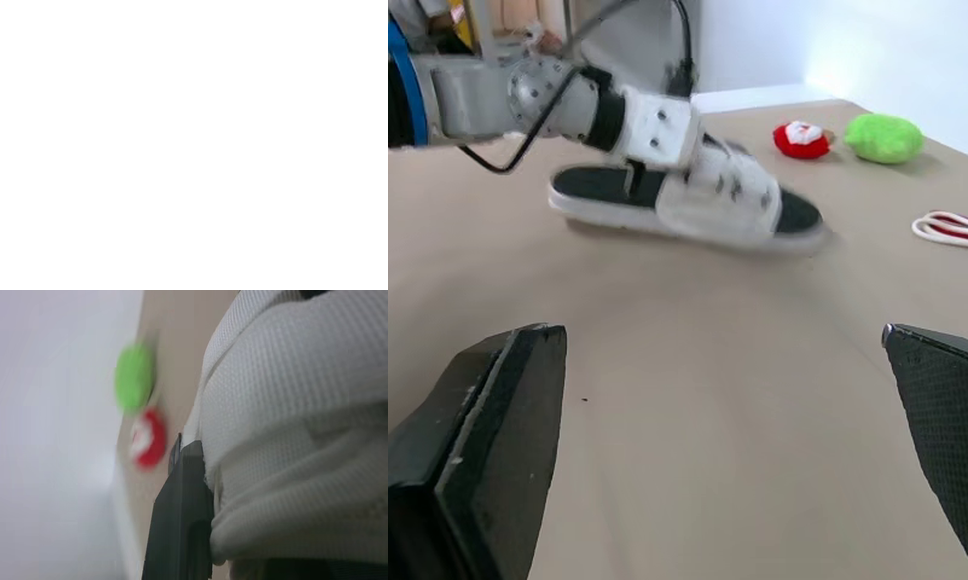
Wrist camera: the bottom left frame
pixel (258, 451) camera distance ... 2.4 in
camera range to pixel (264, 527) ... 2.4 in
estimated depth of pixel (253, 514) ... 2.4 in
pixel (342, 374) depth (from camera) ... 2.5 in
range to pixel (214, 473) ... 2.5 in
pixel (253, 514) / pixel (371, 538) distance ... 1.2 in
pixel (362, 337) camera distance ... 2.5 in
